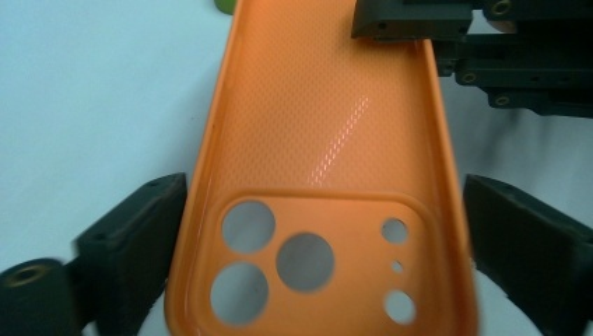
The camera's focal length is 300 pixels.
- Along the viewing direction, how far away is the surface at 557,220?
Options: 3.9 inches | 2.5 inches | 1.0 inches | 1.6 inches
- 2.5 inches
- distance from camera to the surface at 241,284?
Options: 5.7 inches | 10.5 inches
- 5.7 inches
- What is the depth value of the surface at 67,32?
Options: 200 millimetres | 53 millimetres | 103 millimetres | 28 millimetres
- 200 millimetres
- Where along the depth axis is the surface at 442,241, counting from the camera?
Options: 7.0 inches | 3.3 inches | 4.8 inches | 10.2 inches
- 3.3 inches
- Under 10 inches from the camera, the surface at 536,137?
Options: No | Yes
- Yes
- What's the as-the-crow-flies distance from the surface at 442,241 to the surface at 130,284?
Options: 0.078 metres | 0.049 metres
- 0.078 metres
